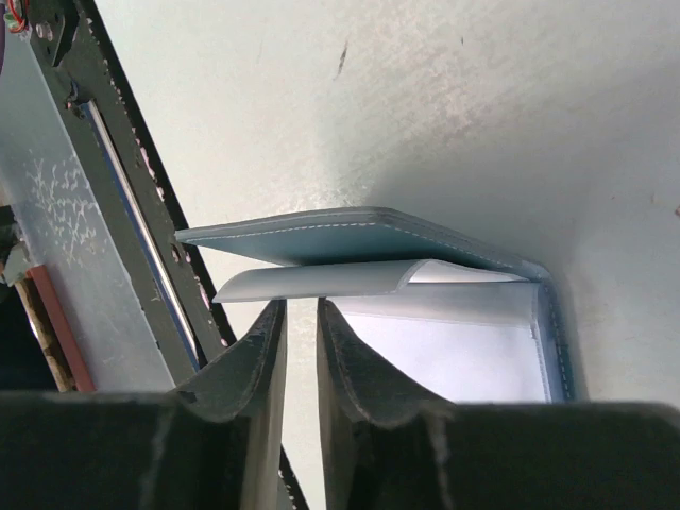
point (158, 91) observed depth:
267 millimetres.
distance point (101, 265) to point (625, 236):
442 millimetres.
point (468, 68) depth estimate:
141 millimetres.
